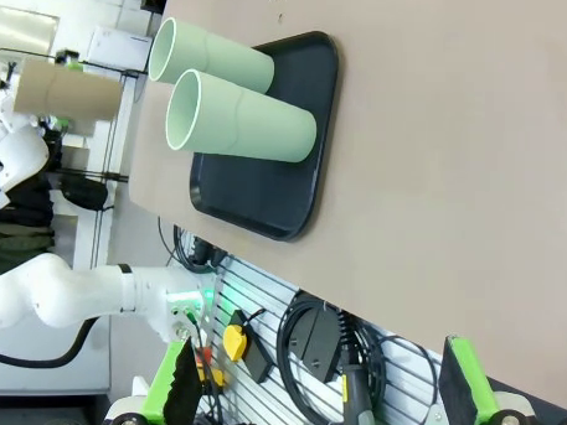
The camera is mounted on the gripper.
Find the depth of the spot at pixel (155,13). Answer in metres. 3.704m
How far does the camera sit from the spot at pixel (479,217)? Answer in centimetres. 34.9cm
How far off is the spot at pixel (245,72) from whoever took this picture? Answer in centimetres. 59.3cm
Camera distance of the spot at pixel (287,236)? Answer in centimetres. 53.4cm
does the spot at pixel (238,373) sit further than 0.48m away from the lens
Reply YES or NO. YES
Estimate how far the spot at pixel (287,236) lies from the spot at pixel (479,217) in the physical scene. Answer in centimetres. 24.4cm
